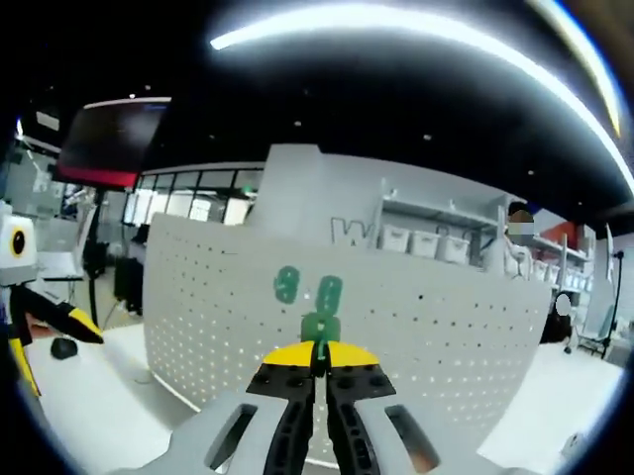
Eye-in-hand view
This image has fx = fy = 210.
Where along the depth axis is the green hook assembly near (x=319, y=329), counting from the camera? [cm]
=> About 12.6 centimetres
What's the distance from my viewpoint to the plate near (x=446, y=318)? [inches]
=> About 7.9 inches
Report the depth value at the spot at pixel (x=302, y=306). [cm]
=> About 23.7 centimetres
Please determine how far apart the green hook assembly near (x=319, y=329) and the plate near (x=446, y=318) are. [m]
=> About 0.168 metres
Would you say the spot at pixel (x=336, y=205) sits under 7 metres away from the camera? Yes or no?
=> Yes
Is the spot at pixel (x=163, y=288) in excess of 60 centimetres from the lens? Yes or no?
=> No
